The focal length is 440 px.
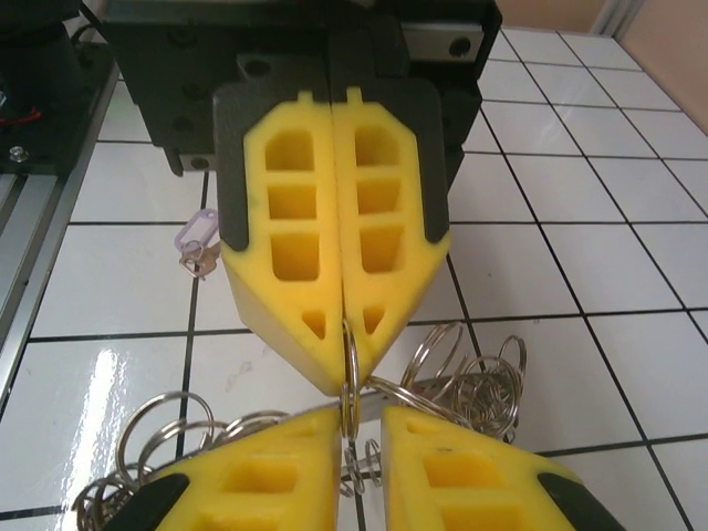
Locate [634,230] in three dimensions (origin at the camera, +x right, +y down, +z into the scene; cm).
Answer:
(27.3, -3.8, 42.2)

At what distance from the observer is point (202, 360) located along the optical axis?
28.3cm

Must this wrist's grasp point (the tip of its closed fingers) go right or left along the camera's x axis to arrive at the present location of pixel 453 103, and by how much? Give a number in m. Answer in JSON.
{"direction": "right", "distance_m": 0.029}

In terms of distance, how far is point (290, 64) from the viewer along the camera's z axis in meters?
0.106

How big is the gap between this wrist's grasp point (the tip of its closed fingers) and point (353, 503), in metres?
0.180

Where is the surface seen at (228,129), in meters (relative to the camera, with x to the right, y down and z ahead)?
(-0.028, -0.031, 0.096)

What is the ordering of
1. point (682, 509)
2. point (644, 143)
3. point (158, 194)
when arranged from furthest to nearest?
1. point (644, 143)
2. point (158, 194)
3. point (682, 509)

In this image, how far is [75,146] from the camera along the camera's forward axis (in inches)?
14.78

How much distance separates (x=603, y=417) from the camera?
298mm

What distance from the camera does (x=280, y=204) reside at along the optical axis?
0.321ft

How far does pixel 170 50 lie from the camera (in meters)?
0.106

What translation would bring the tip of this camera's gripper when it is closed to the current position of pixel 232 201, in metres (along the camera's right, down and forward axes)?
(-0.028, -0.049, 0.000)

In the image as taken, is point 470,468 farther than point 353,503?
No

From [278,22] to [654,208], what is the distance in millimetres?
471

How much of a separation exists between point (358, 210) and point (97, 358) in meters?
0.246

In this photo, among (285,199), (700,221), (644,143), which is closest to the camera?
(285,199)

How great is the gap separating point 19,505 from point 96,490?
0.125 ft

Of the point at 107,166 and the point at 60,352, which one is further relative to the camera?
the point at 107,166

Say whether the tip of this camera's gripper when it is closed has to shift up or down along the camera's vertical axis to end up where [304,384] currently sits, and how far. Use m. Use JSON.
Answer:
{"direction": "down", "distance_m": 0.039}

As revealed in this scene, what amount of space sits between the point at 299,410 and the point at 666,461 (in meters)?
0.244

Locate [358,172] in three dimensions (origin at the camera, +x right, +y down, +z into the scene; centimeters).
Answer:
(0.1, -2.2, 9.8)

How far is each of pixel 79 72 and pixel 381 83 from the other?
1.353 feet

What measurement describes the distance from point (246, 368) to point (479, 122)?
379 millimetres

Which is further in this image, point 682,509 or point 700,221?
point 700,221

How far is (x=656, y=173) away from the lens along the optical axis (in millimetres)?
483

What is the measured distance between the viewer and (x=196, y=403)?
0.874 feet

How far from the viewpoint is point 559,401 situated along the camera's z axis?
11.85 inches
